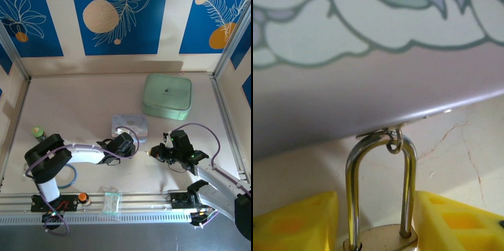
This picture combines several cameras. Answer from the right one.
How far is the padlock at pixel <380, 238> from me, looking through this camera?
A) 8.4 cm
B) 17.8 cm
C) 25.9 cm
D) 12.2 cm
A)

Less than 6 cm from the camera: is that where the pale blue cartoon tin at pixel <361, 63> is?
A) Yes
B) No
A)

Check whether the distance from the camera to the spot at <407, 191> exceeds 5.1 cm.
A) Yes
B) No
A)

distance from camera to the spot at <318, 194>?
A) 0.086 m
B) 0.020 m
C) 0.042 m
A)

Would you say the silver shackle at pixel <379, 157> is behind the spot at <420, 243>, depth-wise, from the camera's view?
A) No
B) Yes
B)

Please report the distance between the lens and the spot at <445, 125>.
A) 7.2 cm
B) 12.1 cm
B)

